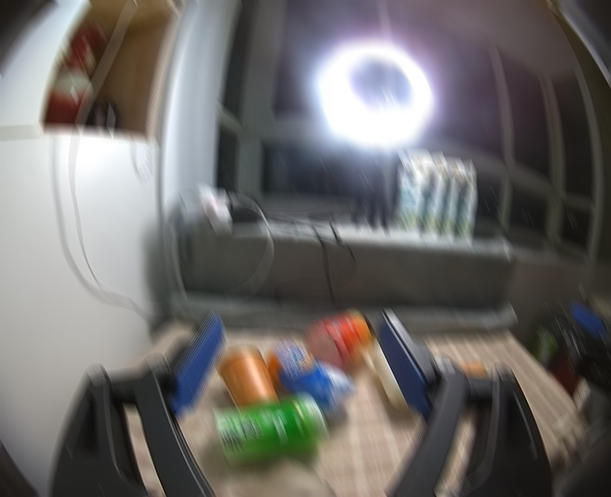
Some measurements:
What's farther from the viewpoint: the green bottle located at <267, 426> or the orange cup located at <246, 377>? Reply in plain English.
The orange cup lies farther out.

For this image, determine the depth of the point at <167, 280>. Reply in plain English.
Estimated at 50.1 cm.

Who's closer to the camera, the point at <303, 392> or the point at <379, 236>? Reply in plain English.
It looks like the point at <303, 392> is nearer.

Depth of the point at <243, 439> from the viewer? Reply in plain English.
Roughly 17.7 cm from the viewpoint.

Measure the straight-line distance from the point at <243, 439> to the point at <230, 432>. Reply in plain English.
It comes to 1.5 cm.

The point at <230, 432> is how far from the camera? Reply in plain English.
About 17.9 cm from the camera.

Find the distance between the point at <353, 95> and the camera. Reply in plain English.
The camera is 44.3 cm from the point at <353, 95>.

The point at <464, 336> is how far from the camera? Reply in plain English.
It's roughly 42.2 cm from the lens.

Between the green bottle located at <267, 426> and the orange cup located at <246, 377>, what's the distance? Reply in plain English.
~8.1 cm

